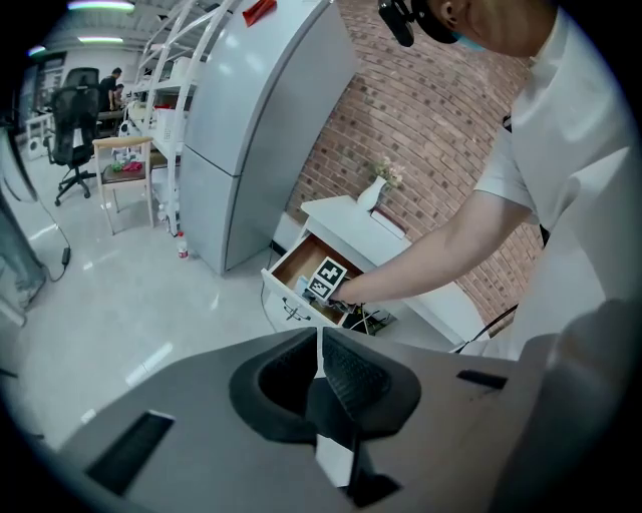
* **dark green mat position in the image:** no dark green mat in this image
